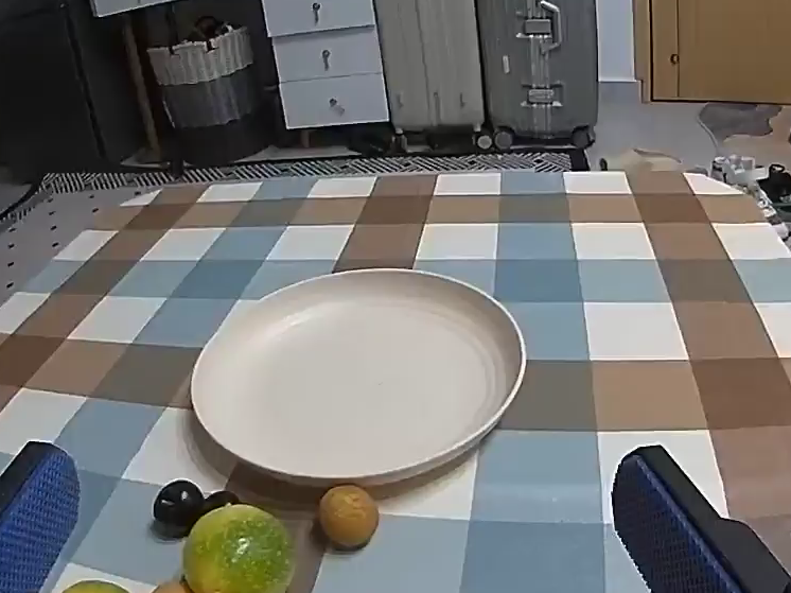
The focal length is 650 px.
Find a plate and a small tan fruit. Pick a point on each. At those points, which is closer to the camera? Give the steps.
Plate: pixel (365, 377), depth ≈ 39.7 cm
Small tan fruit: pixel (347, 506), depth ≈ 28.3 cm
Compare the depths: 28.3 < 39.7
Closer to the camera: small tan fruit
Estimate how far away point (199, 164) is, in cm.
219.3
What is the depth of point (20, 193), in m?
2.292
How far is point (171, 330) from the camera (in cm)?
48.0
